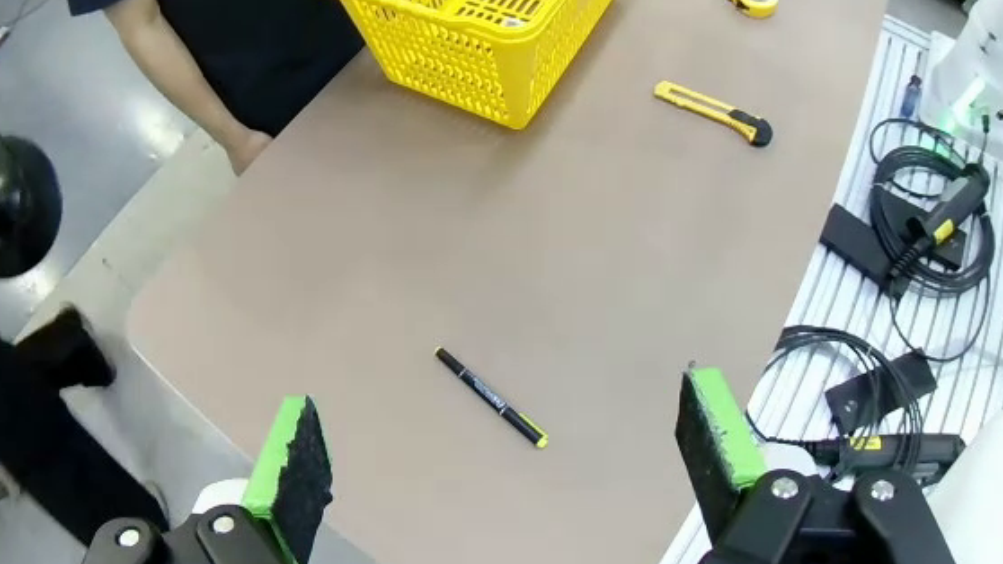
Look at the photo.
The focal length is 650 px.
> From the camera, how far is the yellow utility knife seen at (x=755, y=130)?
0.674m
